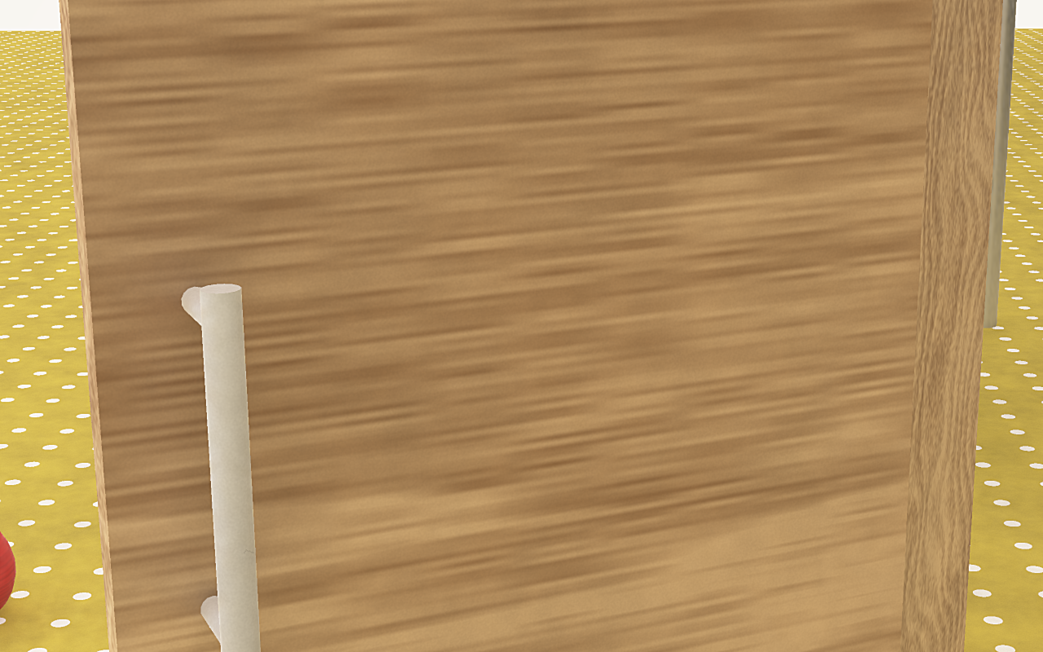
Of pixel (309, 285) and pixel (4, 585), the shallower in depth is pixel (309, 285).
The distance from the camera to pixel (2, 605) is one hundred twenty-two centimetres.
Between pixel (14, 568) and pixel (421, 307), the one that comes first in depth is pixel (421, 307).
